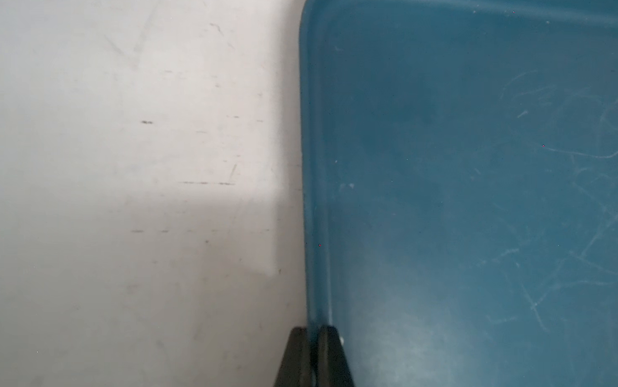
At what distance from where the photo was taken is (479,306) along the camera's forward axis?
0.343 feet

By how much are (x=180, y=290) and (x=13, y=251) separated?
0.049 m

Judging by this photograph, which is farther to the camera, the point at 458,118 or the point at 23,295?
the point at 458,118

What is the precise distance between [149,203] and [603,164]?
7.31 inches

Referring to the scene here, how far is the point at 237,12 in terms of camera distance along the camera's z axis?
10.2 centimetres

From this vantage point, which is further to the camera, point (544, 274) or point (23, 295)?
point (544, 274)

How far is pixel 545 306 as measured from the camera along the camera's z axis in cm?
10.8

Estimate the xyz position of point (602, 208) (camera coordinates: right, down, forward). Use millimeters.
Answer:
(127, 6, 116)

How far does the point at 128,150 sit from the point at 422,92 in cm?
10.9

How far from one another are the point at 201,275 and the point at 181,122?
0.161ft

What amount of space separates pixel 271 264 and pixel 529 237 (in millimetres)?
102

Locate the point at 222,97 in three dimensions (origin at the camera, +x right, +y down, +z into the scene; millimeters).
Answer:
(-31, -32, 99)

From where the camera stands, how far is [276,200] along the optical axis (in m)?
0.101

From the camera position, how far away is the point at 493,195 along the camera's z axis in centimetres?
10.9

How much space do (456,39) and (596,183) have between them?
8.5cm

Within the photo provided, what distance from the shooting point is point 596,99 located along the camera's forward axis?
0.402 feet

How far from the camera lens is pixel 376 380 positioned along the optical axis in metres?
0.099

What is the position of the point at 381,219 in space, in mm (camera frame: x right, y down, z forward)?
(27, 9, 103)

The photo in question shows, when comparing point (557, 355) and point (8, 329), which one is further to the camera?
point (557, 355)

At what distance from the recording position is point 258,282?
0.325 feet

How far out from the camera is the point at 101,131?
9.3 cm
